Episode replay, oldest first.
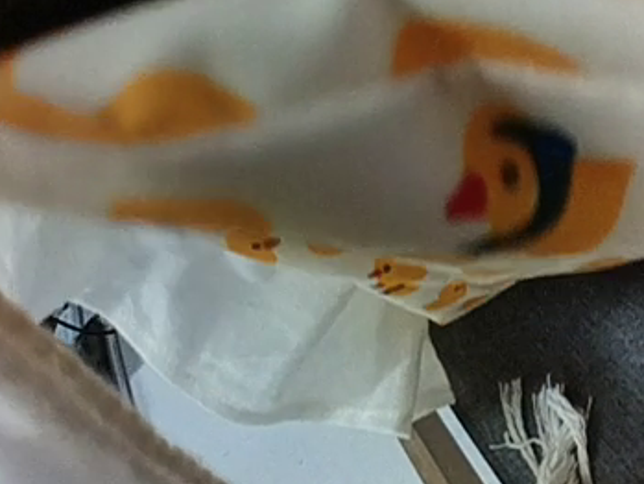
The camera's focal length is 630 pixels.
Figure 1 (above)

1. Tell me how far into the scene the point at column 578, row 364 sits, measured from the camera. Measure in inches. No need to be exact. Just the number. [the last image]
11
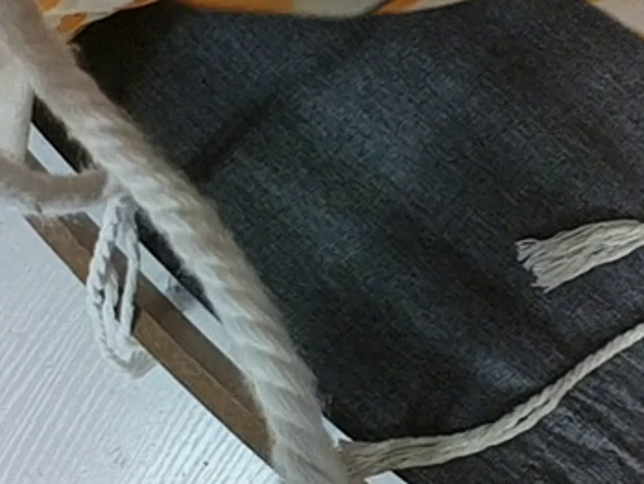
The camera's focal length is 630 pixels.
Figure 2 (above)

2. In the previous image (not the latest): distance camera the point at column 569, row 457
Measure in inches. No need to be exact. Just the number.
10
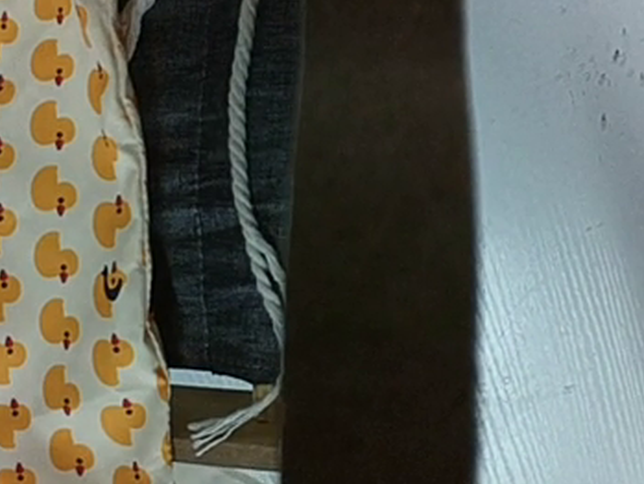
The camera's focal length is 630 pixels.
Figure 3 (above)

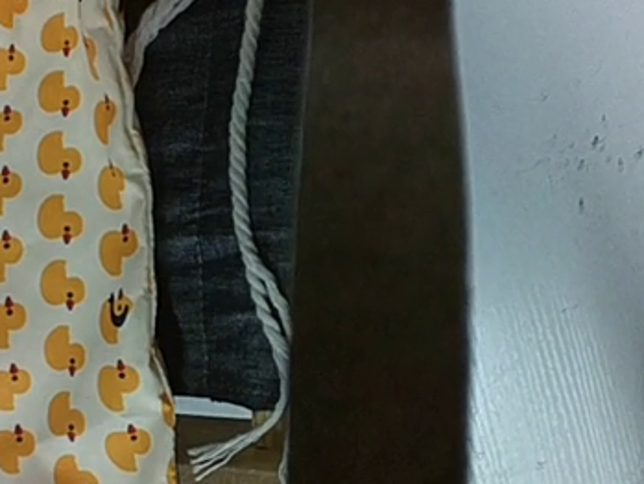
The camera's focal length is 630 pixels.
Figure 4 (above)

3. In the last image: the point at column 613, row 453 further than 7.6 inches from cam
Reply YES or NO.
YES
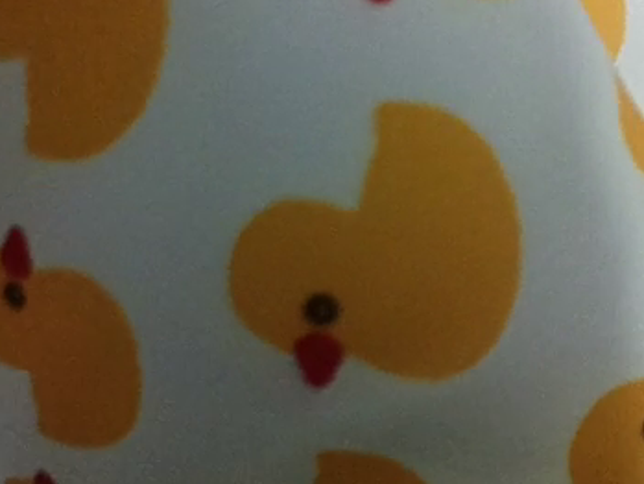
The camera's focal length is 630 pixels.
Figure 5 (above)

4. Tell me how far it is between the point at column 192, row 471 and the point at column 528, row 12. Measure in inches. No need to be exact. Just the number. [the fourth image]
10
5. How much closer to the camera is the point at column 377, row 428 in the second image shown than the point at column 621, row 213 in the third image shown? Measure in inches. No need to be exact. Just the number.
3
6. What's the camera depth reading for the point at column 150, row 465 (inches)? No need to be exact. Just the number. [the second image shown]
12
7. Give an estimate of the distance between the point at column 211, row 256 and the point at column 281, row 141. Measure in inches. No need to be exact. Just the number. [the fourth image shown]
2
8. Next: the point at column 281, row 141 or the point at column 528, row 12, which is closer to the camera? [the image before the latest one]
point at column 281, row 141
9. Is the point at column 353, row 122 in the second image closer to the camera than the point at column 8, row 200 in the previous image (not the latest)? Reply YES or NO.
NO
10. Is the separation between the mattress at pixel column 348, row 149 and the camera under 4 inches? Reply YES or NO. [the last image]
YES
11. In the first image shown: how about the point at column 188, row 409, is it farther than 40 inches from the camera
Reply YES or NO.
NO
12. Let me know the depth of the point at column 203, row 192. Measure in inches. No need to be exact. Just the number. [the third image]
8
